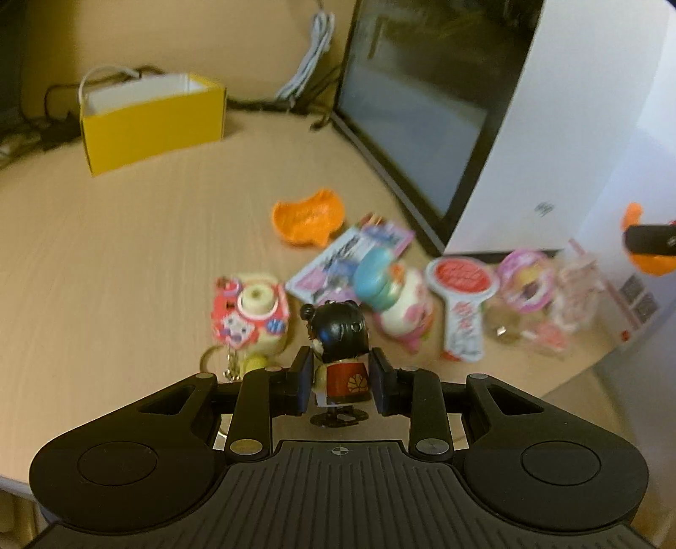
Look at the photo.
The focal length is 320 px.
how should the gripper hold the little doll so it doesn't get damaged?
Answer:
grip it gently around the body and avoid squeezing too hard so it doesn't get scratched or slip.
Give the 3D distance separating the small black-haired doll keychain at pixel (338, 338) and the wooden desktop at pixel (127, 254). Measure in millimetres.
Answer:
~221 mm
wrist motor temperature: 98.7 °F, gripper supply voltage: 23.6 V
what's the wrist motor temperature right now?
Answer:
the wrist motor temperature is 98.7 °F.
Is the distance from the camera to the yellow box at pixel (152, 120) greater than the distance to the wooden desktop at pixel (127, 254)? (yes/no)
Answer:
yes
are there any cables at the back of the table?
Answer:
yes, there are some
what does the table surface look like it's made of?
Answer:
it looks like light-coloured wood or a wood laminate.
